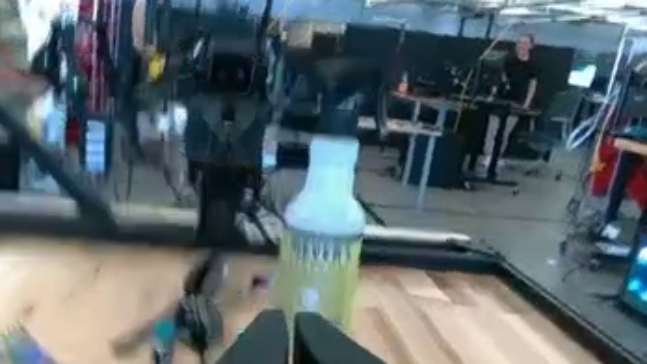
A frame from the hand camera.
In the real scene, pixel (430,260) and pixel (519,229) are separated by 4497 mm, point to point.
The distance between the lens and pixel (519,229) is 5075 mm.
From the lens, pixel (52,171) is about 704 mm away.
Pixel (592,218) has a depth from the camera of 4593 mm.
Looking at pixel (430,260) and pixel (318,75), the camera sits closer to pixel (318,75).
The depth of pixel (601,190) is 4508 mm.
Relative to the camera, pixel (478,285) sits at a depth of 767 mm.
